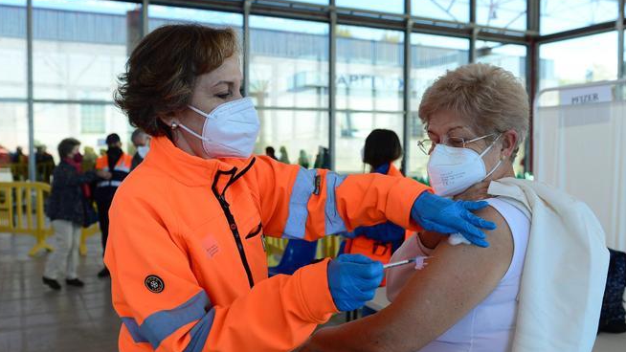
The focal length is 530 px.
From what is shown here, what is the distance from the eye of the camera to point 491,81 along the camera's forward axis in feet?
4.39

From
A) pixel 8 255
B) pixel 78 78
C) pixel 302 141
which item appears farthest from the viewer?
pixel 302 141

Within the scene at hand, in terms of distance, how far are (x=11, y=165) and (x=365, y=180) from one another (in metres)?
8.14

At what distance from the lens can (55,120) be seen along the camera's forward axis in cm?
810

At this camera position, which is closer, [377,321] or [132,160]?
[377,321]

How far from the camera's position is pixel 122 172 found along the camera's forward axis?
222 inches

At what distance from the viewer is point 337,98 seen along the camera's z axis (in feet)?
32.5

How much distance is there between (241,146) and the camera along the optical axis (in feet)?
4.16

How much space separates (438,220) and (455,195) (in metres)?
0.36

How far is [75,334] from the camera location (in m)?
4.01

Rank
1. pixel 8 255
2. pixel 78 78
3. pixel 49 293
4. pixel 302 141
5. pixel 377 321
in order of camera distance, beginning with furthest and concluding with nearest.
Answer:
pixel 302 141 → pixel 78 78 → pixel 8 255 → pixel 49 293 → pixel 377 321

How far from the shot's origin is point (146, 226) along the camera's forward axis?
97 centimetres

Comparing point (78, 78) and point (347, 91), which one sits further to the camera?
point (347, 91)

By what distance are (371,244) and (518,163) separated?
8121 millimetres

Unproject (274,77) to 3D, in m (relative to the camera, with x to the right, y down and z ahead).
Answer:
(-0.70, -1.76, 9.46)

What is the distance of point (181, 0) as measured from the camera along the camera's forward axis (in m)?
8.75

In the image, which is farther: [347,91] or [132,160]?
[347,91]

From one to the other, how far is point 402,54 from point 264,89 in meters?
2.95

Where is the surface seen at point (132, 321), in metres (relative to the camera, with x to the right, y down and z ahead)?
(-0.36, 0.29, 1.05)

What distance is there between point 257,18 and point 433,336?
348 inches

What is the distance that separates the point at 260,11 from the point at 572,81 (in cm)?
652

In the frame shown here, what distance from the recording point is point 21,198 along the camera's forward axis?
7.17 meters

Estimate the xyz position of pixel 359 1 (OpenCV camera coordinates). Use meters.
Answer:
(0.86, -3.25, 9.90)
